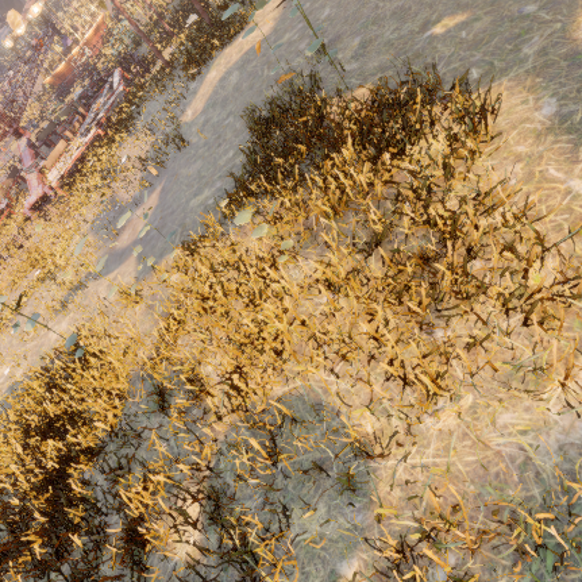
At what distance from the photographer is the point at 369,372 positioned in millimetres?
4771

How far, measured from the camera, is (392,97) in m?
6.85

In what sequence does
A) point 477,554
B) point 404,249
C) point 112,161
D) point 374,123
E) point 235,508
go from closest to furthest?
1. point 477,554
2. point 235,508
3. point 404,249
4. point 374,123
5. point 112,161

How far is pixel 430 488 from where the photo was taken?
3.57m

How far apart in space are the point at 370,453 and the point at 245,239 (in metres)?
4.08

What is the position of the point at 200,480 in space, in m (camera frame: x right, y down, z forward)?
(-1.15, 2.39, 5.20)

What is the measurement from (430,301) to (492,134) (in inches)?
92.9

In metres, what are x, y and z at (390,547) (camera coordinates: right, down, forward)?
(0.87, 2.28, 3.82)

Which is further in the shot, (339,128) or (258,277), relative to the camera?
(339,128)

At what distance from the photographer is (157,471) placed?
5627 mm

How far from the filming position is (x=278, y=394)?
17.3ft

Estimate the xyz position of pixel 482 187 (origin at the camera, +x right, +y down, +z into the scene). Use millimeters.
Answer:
(2149, -1165, 5308)

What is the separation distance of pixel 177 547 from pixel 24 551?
10.1 ft

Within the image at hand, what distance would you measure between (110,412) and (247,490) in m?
2.86

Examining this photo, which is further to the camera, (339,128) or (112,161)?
(112,161)

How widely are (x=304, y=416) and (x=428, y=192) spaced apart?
3029 millimetres

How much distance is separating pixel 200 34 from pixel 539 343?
14.5 m

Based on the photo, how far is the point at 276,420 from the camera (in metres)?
5.10

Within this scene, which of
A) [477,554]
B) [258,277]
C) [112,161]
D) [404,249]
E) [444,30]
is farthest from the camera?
[112,161]

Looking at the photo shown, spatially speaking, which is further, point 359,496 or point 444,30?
point 444,30

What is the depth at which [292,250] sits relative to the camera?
6.54 metres

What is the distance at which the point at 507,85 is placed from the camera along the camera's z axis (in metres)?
5.98

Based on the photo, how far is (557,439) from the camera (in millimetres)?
3636
